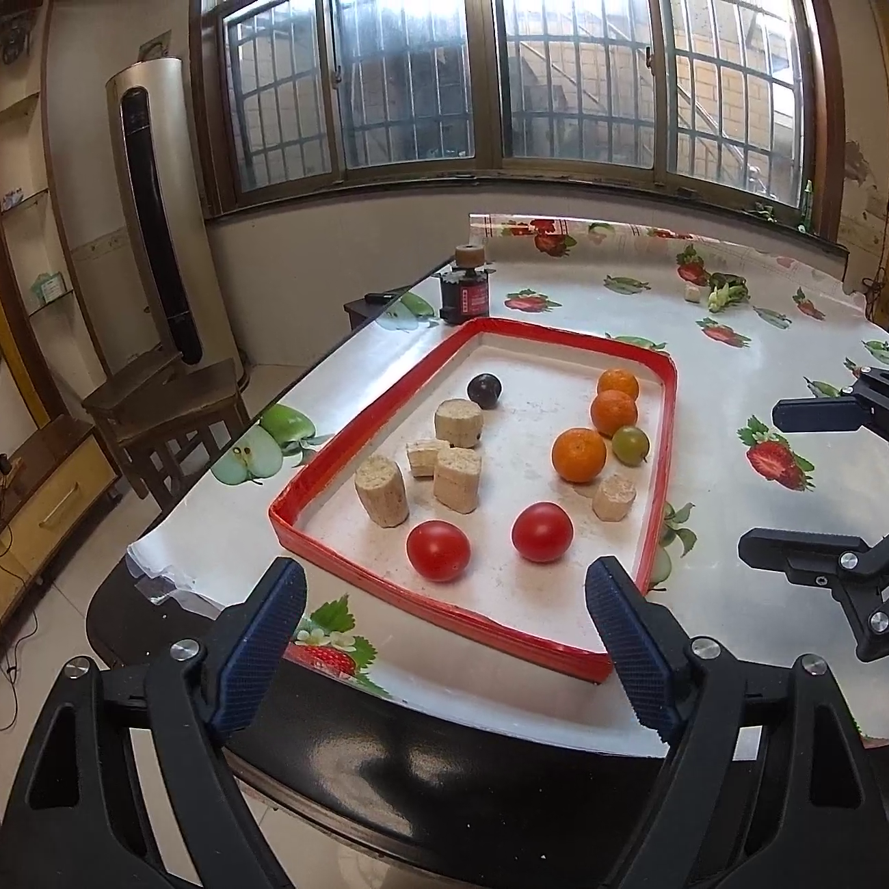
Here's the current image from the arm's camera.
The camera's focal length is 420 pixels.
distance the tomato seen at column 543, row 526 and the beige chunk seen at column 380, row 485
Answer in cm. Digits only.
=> 9.0
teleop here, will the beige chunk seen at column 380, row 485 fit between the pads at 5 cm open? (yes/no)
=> Yes
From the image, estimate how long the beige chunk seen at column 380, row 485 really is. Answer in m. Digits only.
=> 0.043
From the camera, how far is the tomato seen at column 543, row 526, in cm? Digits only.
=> 21.1
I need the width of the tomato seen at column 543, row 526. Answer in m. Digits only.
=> 0.033
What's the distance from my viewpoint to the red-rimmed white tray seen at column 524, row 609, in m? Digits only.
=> 0.203
